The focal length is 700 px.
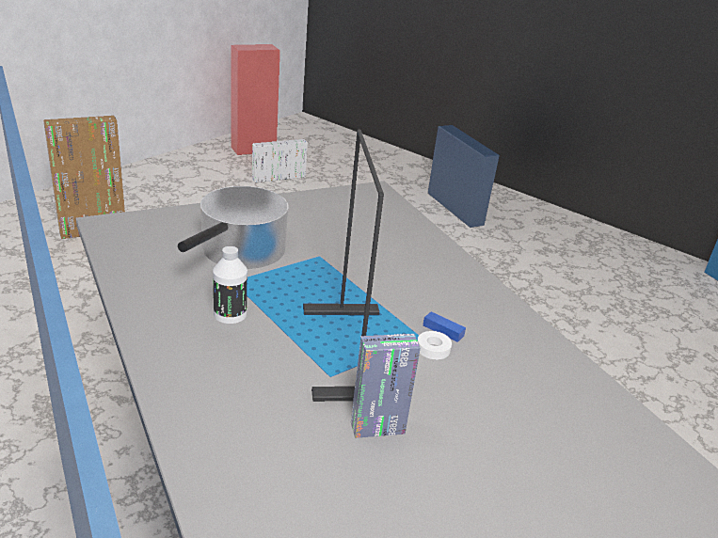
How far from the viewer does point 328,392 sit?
1249mm

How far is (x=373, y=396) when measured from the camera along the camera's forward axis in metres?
1.135

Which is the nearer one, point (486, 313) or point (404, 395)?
point (404, 395)

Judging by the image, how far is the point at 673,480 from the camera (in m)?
1.165

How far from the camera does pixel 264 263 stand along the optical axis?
1.614 metres

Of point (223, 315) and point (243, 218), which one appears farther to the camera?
point (243, 218)

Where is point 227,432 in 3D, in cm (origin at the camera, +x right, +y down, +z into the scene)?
(-21.8, 27.0, 116.3)

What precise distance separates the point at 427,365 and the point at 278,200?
0.580 meters

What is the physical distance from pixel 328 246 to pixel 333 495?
2.513 feet

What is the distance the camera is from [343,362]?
1.344 m

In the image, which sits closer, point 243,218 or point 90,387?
point 243,218

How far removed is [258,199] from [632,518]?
107.7 cm

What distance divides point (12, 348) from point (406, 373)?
1.832 m

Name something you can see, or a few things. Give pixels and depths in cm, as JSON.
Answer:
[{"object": "pot", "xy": [247, 238], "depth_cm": 155.7}, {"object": "block", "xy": [444, 326], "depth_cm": 144.1}, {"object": "box", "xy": [384, 385], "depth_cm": 112.7}]

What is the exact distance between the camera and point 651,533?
106.5 cm

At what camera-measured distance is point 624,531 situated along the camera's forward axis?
106.3 centimetres

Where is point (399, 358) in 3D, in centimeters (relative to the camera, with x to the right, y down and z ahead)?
(6.4, 14.1, 110.4)

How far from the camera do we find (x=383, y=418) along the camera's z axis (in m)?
1.166
